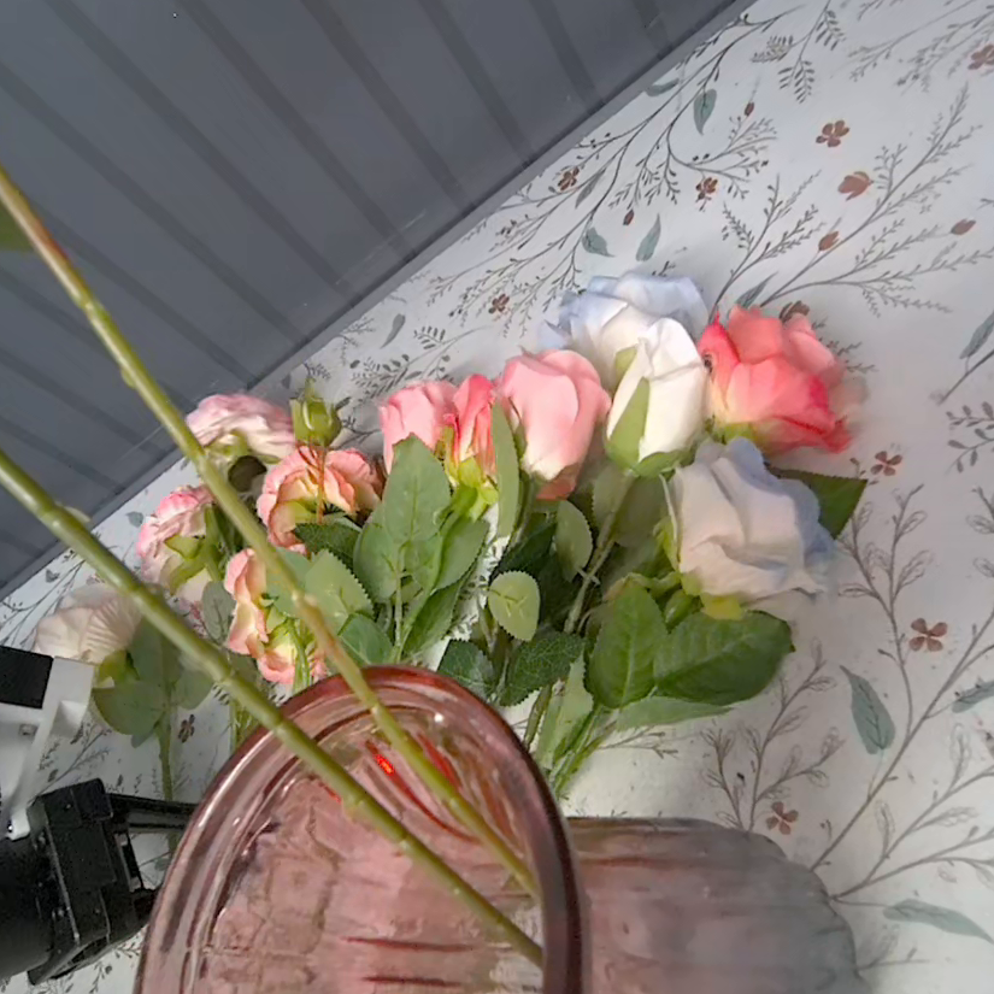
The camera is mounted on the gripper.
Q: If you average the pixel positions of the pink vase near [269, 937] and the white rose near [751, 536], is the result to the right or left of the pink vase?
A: right
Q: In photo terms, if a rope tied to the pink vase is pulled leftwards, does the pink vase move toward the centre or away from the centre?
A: away from the centre
